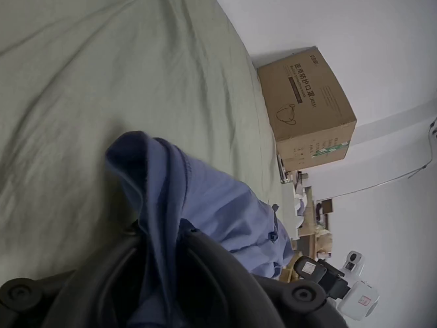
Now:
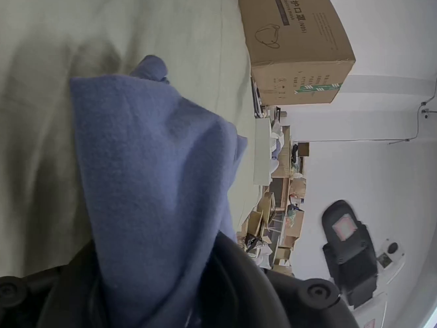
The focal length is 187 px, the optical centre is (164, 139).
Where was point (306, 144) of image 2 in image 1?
[329, 201]
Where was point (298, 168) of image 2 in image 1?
[323, 225]
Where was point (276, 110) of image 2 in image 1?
[298, 173]
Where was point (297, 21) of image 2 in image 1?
[308, 97]
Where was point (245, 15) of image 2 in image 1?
[267, 97]
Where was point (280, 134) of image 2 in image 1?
[303, 194]
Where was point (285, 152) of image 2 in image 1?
[309, 211]
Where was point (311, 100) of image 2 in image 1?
[327, 160]
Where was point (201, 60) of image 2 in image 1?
[254, 154]
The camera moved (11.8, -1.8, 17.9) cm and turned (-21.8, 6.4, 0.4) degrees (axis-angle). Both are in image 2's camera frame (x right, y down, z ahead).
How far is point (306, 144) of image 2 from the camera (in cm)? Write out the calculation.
Match in image 1: (329, 201)
Lens distortion: too large to triangulate
Depth by eye ≈ 237.3 cm
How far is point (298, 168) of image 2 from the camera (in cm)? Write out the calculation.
Match in image 1: (323, 225)
Lens distortion: too large to triangulate
Depth by eye ≈ 229.5 cm
